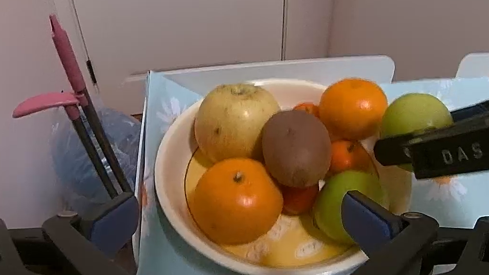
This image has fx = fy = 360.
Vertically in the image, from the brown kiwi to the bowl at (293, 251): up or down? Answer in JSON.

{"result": "down"}

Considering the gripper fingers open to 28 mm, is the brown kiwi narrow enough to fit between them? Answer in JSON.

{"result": false}

